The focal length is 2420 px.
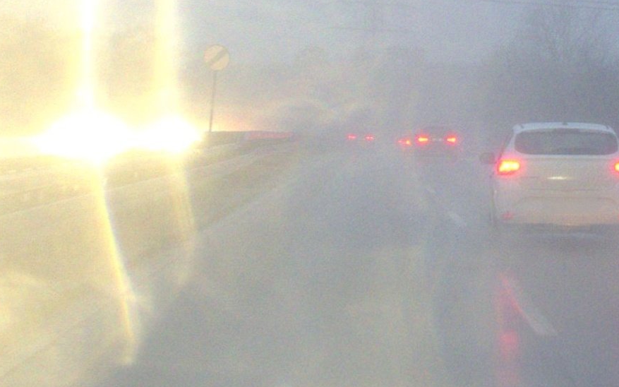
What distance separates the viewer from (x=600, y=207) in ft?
88.7

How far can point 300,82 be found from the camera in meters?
53.6

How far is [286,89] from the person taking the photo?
53.6 meters

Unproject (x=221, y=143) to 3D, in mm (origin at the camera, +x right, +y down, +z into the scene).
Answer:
(-1930, -1108, 53721)

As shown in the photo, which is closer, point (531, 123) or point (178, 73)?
point (531, 123)

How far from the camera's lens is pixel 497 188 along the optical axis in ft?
89.3

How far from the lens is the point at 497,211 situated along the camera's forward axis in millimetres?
27304

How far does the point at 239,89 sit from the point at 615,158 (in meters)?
27.2

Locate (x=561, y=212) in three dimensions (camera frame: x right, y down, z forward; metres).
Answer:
(2.84, 0.21, 27.12)

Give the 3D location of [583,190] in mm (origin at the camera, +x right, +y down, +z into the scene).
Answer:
(3070, -35, 27033)

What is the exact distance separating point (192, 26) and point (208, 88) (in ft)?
4.60

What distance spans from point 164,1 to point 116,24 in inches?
46.6

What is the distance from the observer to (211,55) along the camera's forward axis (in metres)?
53.5

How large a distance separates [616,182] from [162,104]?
89.6 feet

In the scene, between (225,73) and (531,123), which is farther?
(225,73)

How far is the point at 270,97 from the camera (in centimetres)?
5361

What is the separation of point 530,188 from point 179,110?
1065 inches

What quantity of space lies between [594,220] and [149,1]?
90.7 ft

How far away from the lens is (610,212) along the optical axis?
27.1 metres

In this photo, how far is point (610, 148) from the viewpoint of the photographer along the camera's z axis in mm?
27163
